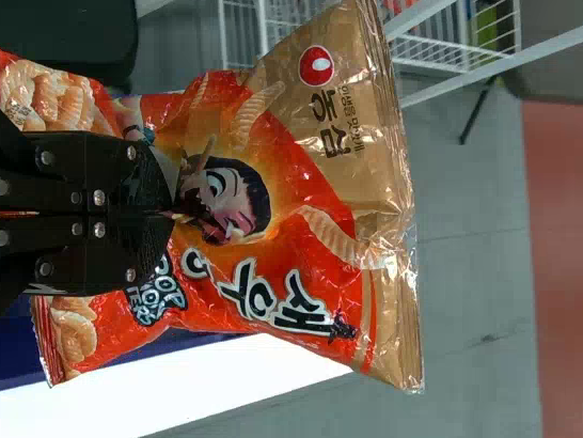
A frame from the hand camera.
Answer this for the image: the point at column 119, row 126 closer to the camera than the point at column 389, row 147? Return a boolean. False
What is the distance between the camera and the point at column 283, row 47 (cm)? Close to 16.3 cm.
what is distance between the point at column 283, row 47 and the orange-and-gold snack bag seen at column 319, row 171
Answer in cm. Around 5.2 cm.
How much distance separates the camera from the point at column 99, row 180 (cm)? Close to 13.3 cm.
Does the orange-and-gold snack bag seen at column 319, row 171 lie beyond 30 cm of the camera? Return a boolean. False
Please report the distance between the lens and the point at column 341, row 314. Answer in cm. About 17.3 cm from the camera.
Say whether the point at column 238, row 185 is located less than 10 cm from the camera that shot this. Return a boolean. False
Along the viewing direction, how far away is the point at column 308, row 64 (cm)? It's about 15.8 cm away.
